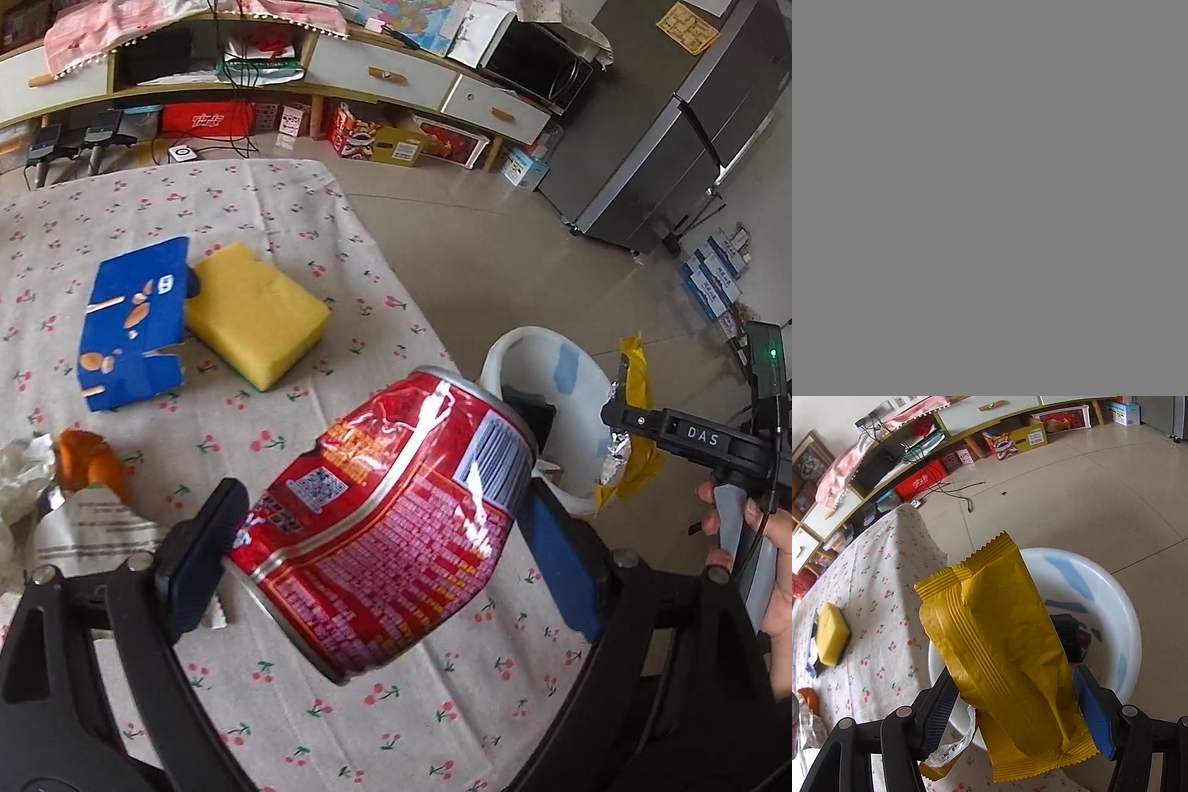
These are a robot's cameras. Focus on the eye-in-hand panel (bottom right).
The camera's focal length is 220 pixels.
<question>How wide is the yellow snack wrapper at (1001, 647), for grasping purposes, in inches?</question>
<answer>2.1 in</answer>
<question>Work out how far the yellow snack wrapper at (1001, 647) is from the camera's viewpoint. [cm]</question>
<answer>Its depth is about 9.1 cm.</answer>
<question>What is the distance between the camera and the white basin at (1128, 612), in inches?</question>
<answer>Around 6.2 in.</answer>
